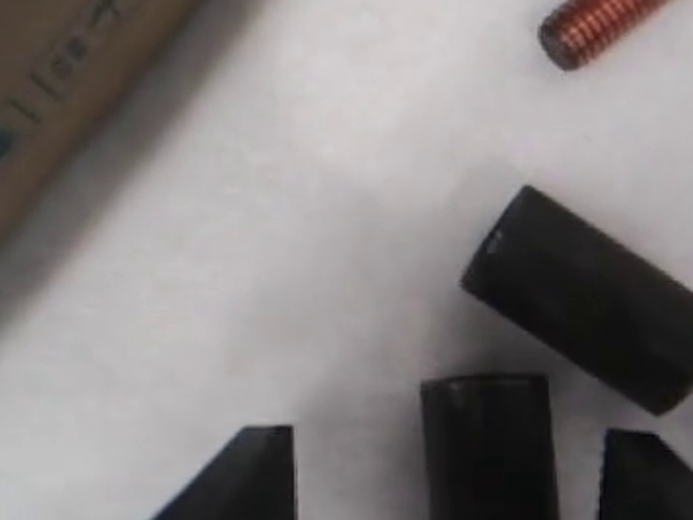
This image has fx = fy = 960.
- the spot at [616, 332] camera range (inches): 4.7
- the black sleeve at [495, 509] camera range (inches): 4.7
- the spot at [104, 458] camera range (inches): 5.3
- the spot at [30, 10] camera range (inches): 4.0
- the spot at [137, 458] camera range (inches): 5.3
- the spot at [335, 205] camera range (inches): 5.4
